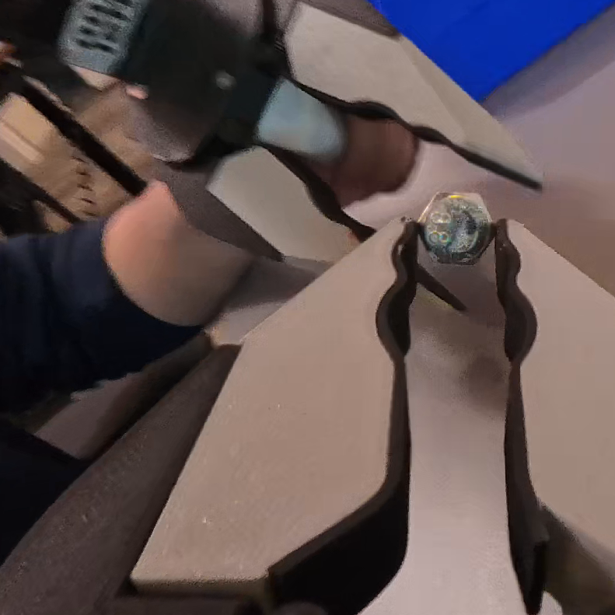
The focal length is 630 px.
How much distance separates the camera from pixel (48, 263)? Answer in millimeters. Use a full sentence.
Along the camera's viewing axis, pixel (48, 263) is 461 millimeters out.
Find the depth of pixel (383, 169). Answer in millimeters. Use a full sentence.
Pixel (383, 169) has a depth from the camera of 271 millimeters.
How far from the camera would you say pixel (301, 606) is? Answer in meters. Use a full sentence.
The camera is separated from pixel (301, 606) by 0.063 meters.
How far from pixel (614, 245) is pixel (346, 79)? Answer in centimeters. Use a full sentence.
distance from pixel (346, 79) to pixel (614, 245) is roughly 13.0 centimeters
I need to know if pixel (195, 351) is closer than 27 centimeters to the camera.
No.
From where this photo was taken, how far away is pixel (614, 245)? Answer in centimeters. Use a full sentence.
From the lens, pixel (614, 245) is about 23.9 centimeters away.
